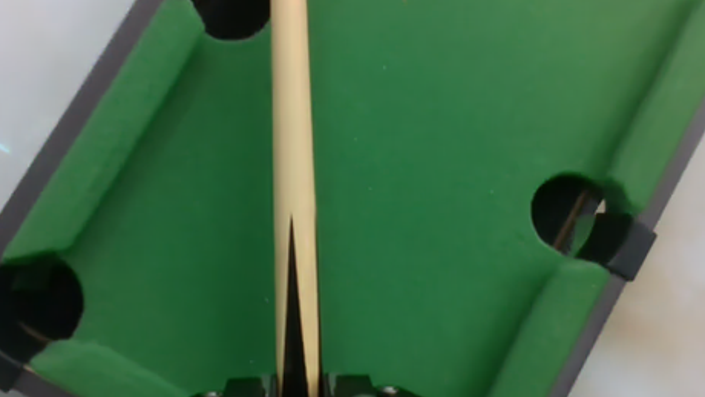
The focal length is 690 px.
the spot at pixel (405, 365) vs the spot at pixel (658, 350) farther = The spot at pixel (658, 350)
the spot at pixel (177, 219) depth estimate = 27.7 cm
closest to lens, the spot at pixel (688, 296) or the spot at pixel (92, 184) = The spot at pixel (92, 184)
